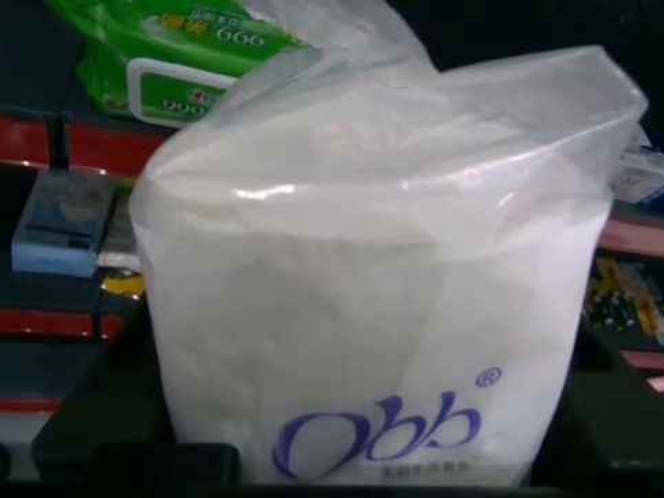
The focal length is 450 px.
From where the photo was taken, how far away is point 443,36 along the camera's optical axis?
669 millimetres

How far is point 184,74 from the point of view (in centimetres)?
32.2

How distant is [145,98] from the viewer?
346 mm

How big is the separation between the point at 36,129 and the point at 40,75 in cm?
5.7

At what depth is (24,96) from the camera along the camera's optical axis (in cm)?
36.7

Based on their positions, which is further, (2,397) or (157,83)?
(2,397)

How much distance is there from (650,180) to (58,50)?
25.22 inches

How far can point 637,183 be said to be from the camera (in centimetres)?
54.2

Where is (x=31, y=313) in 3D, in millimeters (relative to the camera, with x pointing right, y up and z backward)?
(-464, -99, -673)

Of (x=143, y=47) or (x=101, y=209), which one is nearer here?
(x=143, y=47)

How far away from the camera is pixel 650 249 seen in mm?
581

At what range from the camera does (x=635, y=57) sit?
2.482 ft

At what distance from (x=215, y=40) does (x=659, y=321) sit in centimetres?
116.4

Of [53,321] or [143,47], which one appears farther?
[53,321]

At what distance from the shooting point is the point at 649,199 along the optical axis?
562 millimetres

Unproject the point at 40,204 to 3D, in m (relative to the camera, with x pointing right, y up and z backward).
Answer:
(-0.469, 0.072, -0.704)

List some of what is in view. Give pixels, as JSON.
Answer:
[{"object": "held pack", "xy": [378, 263]}]

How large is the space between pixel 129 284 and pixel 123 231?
88mm
